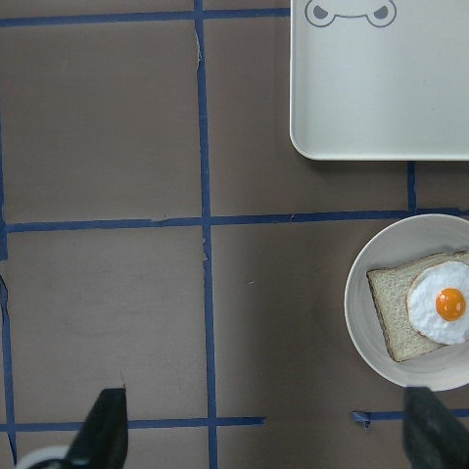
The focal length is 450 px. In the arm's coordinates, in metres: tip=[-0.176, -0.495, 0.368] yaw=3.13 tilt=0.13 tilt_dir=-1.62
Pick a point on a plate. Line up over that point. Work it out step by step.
Plate: at (448, 367)
Spot straight below the gripper: (238, 290)
Offset right in the image ≈ 0.239 m
Offset up in the image ≈ -0.090 m
Image right, in the arm's axes = (cos(yaw), sin(yaw)) = (cos(3.13), sin(3.13)) = (-1.000, 0.012)
Image up, in the arm's axes = (-sin(yaw), cos(yaw)) = (-0.012, -1.000)
Move = offset right × image right + offset up × image up = 0.239 × (-1.000, 0.012) + (-0.090) × (-0.012, -1.000) = (-0.238, 0.093) m
New position = tip + move = (-0.176, -0.495) + (-0.238, 0.093) = (-0.414, -0.402) m
Distance to move = √((-0.238)² + 0.093²) = 0.256 m
Lined up before the move (within 0.02 m)? 0.256 ≥ 0.02, so no
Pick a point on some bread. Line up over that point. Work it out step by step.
Bread: at (390, 283)
Spot straight below the gripper: (238, 290)
Offset right in the image ≈ 0.170 m
Offset up in the image ≈ 0.008 m
Image right, in the arm's axes = (cos(yaw), sin(yaw)) = (cos(3.13), sin(3.13)) = (-1.000, 0.012)
Image up, in the arm's axes = (-sin(yaw), cos(yaw)) = (-0.012, -1.000)
Move = offset right × image right + offset up × image up = 0.170 × (-1.000, 0.012) + 0.008 × (-0.012, -1.000) = (-0.170, -0.006) m
New position = tip + move = (-0.176, -0.495) + (-0.170, -0.006) = (-0.346, -0.501) m
Distance to move = √((-0.170)² + (-0.006)²) = 0.170 m
Lined up before the move (within 0.02 m)? 0.170 ≥ 0.02, so no
